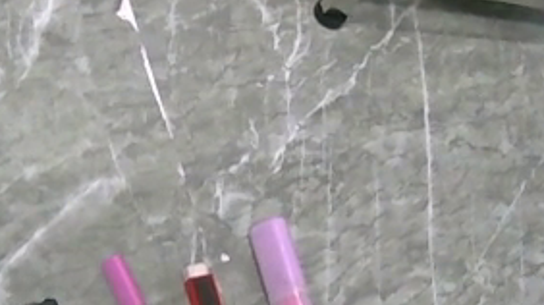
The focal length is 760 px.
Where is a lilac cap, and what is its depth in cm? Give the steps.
Location: (274, 251)
Endpoints: (266, 221), (286, 293)
Apparent span = √((286 - 266)² + (293 - 221)²) = 75 px
True span ≈ 4.2 cm
Depth = focal length × true span / apparent span = 760 × 4.2 / 75 = 42.6 cm
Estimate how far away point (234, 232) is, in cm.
43.0
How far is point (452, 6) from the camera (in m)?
0.582
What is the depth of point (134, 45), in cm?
44.5
